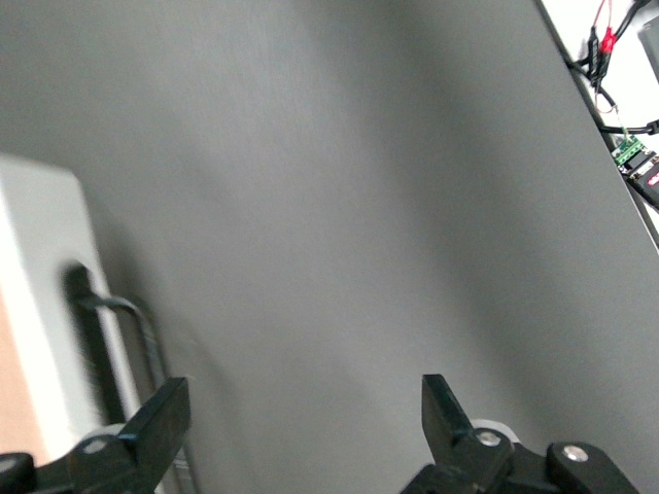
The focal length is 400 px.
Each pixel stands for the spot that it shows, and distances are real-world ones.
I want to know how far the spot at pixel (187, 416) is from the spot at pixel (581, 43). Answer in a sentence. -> The spot at pixel (187, 416) and the spot at pixel (581, 43) are 18.1 inches apart.
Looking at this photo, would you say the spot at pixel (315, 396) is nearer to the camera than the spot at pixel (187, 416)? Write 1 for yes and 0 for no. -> 0
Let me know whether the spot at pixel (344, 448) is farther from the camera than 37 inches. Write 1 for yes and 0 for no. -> 0
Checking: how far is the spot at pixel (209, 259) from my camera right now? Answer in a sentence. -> The spot at pixel (209, 259) sits 14.2 inches from the camera.
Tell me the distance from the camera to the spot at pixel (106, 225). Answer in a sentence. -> By my estimate, the spot at pixel (106, 225) is 13.8 inches from the camera.
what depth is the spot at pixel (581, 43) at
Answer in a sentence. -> The distance between the lens and the spot at pixel (581, 43) is 15.1 inches.
